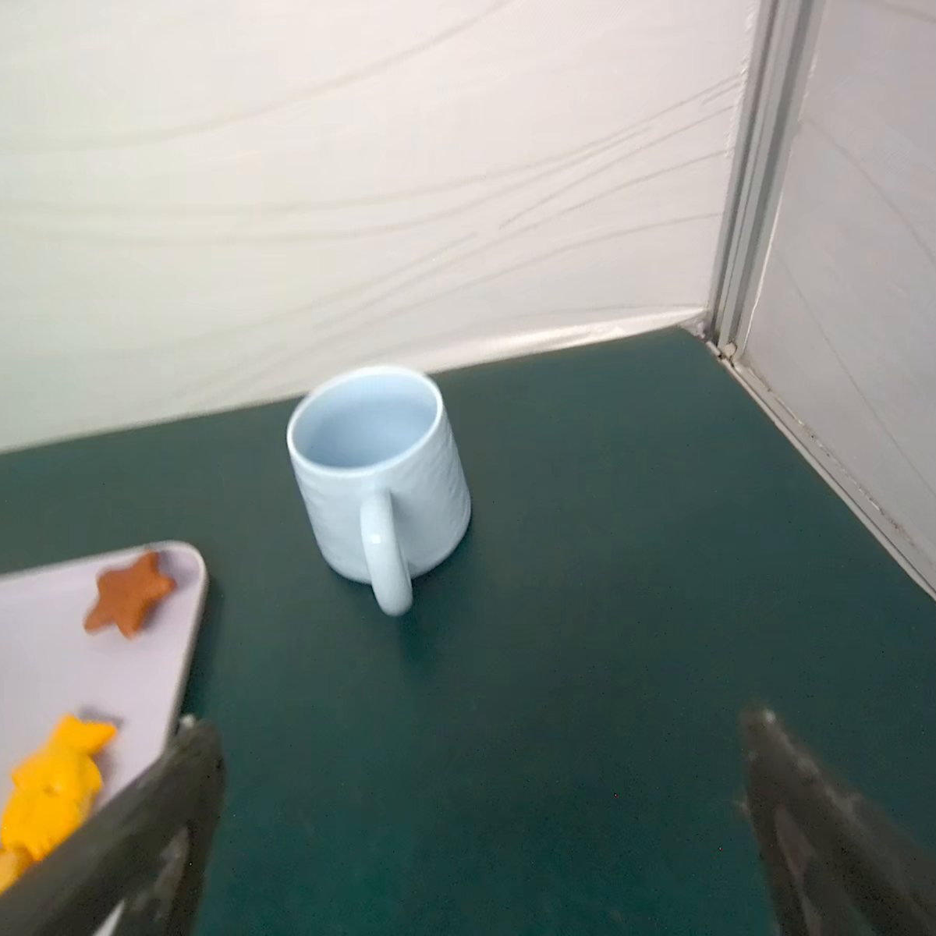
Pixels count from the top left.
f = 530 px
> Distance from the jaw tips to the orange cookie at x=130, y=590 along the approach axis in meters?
0.189
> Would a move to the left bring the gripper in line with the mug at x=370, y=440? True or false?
True
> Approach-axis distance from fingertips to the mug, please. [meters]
0.253
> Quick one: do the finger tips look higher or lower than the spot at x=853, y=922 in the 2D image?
Higher
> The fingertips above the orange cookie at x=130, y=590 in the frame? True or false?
False
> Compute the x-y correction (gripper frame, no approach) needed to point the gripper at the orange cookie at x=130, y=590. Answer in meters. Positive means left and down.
[+0.216, +0.124]
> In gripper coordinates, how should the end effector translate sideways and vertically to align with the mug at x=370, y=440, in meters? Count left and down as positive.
[+0.075, +0.059]
